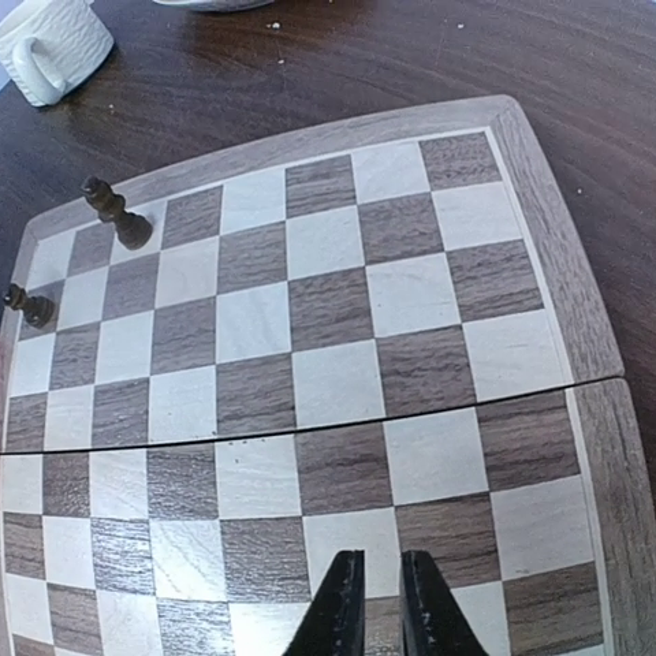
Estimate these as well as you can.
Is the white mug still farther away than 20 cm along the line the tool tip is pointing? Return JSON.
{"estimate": true}
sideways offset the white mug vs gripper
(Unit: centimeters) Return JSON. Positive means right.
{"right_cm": -27}
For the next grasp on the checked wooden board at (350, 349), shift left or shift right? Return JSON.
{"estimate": "left"}
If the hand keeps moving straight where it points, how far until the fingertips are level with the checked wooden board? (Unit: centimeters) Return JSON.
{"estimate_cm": 8}
